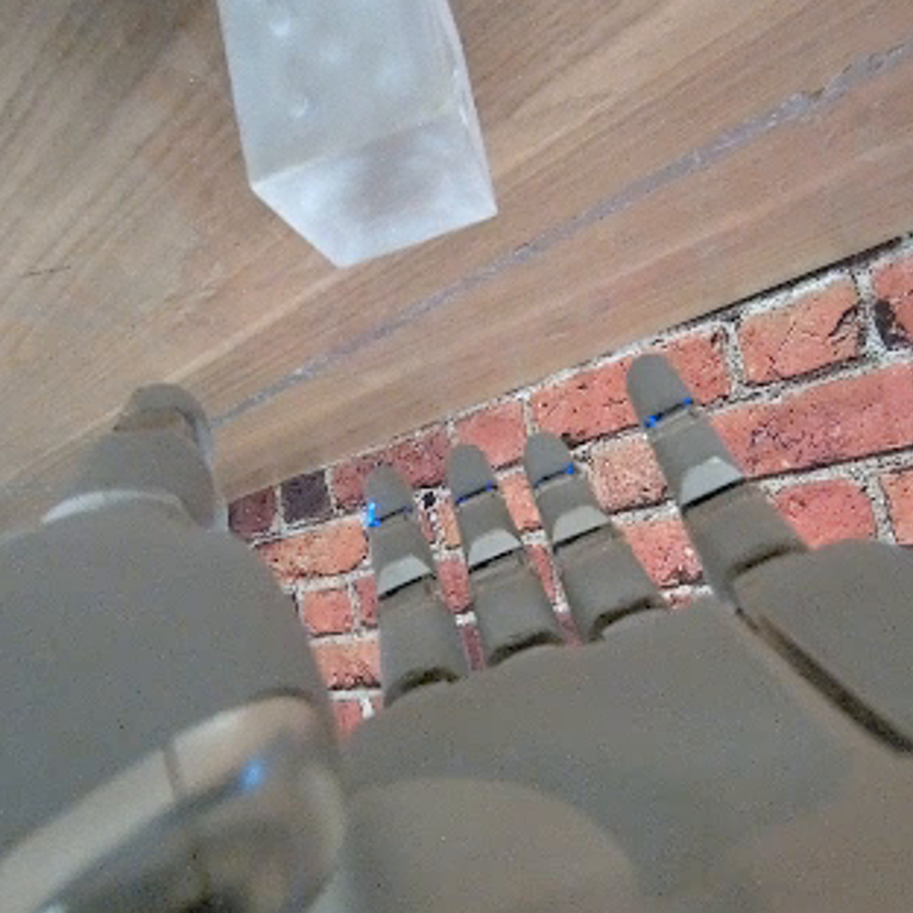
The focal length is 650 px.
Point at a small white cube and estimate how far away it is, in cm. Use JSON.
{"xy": [346, 71], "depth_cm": 15.1}
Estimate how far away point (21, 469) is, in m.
0.53
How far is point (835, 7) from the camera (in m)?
0.23
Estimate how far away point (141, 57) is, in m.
0.18
